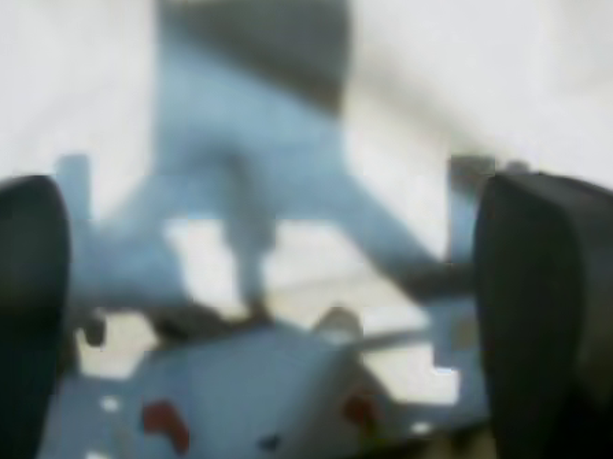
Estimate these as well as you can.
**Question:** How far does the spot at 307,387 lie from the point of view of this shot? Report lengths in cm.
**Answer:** 15.0cm

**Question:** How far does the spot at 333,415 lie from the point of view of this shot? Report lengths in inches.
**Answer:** 5.9in

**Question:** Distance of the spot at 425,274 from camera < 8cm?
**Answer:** no

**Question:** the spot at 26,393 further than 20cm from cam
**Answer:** no

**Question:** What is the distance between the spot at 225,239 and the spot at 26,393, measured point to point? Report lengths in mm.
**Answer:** 66mm

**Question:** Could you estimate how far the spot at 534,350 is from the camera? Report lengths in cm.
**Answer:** 8.2cm

